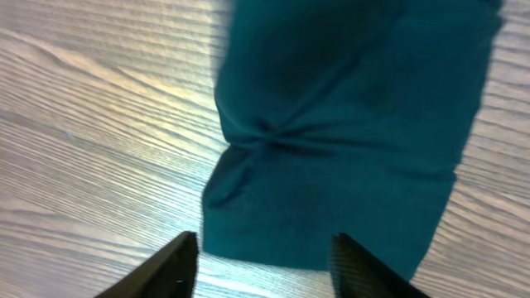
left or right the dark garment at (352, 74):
right
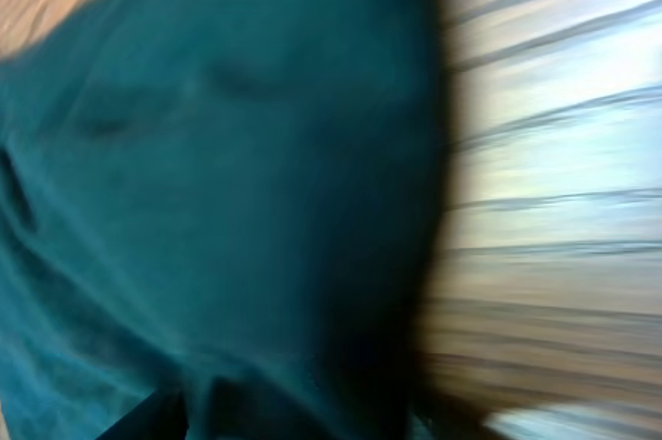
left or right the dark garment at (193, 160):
left
